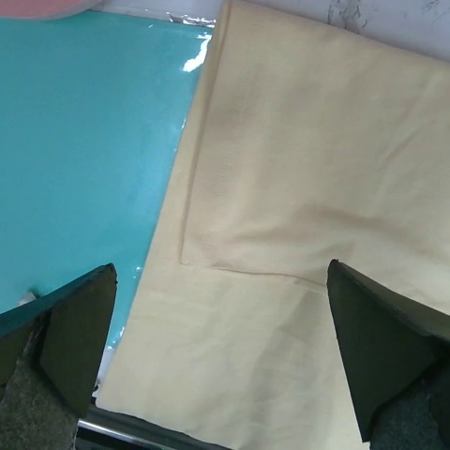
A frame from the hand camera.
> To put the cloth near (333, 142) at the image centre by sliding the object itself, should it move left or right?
left
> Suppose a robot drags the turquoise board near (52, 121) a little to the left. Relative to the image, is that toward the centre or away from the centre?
away from the centre
